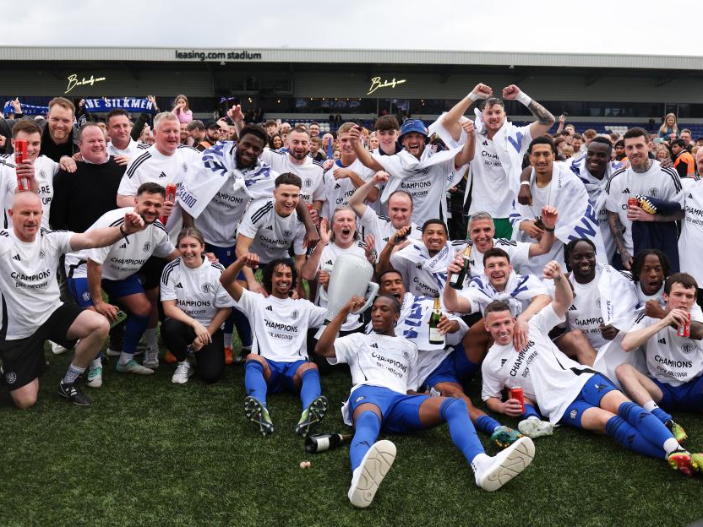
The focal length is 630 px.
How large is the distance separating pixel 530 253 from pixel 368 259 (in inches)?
54.4

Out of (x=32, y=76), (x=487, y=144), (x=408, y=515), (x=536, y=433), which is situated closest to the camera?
(x=408, y=515)

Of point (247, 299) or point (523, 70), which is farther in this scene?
point (523, 70)

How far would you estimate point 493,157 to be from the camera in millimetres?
6049

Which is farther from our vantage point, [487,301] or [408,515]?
[487,301]

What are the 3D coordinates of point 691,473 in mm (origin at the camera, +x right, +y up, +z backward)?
(1886, -1165, -3486)

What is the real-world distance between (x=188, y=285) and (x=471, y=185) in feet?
9.57

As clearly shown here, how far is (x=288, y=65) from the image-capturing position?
97.4 feet

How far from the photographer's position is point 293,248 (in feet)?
19.7

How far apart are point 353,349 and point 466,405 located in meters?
0.89

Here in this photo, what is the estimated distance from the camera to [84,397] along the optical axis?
15.1 feet

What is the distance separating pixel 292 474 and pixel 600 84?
32172mm

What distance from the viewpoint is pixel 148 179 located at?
547 cm

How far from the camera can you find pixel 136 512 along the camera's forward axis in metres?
3.17

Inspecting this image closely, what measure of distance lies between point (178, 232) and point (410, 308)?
2.39 metres

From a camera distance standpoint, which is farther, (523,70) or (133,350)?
(523,70)

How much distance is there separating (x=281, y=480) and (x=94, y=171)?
10.9 ft

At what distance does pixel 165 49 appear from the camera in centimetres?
2864

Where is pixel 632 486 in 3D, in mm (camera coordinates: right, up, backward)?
(1535, -1221, -3433)

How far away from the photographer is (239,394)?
15.7 feet

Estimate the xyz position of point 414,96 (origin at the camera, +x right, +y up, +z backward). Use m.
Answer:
(3.10, 8.22, -31.00)

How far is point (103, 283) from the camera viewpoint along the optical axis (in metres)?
5.28

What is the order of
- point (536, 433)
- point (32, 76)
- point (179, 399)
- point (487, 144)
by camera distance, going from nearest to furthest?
point (536, 433)
point (179, 399)
point (487, 144)
point (32, 76)
